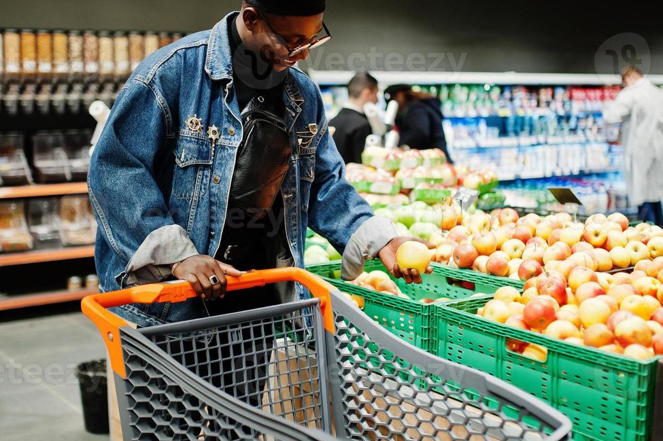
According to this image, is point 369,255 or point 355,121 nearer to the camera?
point 369,255

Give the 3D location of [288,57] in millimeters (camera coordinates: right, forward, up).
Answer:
(-95, 1719, 359)

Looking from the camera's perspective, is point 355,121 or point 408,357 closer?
point 408,357

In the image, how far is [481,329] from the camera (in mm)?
2077

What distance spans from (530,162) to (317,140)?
724cm

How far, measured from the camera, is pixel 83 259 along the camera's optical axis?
694cm

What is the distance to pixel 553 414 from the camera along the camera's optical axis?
4.12 ft

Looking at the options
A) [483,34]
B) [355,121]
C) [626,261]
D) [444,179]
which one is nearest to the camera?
[626,261]

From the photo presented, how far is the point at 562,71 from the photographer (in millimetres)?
10246

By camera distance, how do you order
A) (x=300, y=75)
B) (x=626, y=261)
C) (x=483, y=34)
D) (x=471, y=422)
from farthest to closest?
(x=483, y=34) → (x=626, y=261) → (x=300, y=75) → (x=471, y=422)

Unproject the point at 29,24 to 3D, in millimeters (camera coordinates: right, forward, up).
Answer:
(-2499, 6406, 1620)

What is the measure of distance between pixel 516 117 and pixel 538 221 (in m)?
5.84

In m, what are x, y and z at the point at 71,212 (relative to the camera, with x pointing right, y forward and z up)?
(-2.15, 6.37, 0.07)

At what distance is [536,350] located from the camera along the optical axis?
6.63 ft

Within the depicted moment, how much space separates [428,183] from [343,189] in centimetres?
237

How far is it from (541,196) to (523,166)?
3005 millimetres

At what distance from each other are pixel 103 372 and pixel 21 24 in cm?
380

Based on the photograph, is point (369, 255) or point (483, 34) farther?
point (483, 34)

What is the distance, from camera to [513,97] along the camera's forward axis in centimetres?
885

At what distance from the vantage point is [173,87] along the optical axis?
1802mm

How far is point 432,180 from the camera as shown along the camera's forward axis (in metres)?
4.40

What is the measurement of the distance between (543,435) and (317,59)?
23.3 feet

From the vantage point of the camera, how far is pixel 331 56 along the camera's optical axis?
818cm
